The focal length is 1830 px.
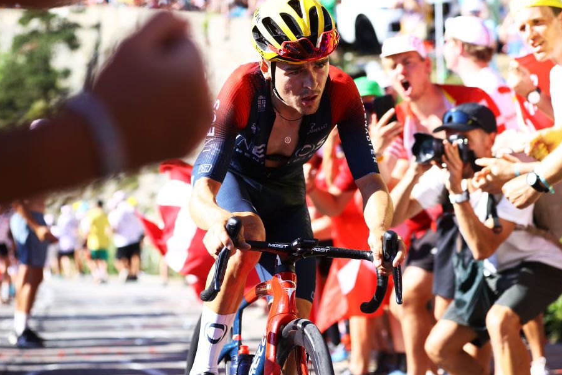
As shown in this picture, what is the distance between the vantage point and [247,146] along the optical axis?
8835mm

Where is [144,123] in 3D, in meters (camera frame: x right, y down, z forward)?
(-0.21, -0.10, 2.86)

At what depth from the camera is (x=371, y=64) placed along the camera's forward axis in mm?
32866

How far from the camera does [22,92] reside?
342cm

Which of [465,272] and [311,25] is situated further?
[465,272]

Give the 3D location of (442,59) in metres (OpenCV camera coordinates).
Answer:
(3.13, -2.47, 35.52)

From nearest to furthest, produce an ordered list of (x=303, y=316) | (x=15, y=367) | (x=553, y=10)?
1. (x=303, y=316)
2. (x=553, y=10)
3. (x=15, y=367)

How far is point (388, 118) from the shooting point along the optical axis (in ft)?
39.6

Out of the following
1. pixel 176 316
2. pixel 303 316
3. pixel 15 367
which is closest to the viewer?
pixel 303 316

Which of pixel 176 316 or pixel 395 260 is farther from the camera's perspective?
pixel 176 316

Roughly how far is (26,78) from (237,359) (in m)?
4.88

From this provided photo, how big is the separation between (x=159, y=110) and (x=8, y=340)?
19.7 meters

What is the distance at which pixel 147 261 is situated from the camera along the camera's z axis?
6307 centimetres

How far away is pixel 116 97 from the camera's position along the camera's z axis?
2853 millimetres

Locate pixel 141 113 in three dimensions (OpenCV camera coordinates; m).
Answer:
(-0.22, -0.11, 2.86)

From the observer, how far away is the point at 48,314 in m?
30.5

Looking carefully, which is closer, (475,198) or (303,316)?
(303,316)

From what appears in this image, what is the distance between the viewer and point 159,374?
1638cm

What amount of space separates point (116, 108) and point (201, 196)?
491cm

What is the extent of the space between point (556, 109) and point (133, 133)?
7698mm

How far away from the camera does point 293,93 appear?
323 inches

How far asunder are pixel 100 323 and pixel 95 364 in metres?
8.92

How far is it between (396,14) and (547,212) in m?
19.4
